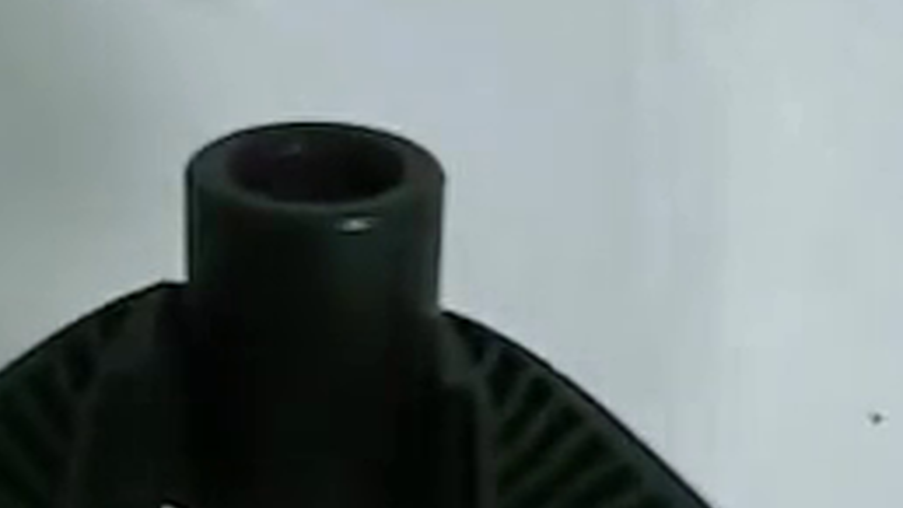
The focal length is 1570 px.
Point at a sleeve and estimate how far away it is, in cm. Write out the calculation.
Position in the image: (313, 282)
Opposite edges: (187, 387), (446, 387)
Apparent size = 446 − 187 = 259 px
True size ≈ 2.0 cm
Depth = focal length × true size / apparent size = 1570 × 2.0 / 259 = 12.1 cm
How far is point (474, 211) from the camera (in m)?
0.171
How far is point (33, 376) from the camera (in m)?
0.117
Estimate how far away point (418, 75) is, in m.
0.170
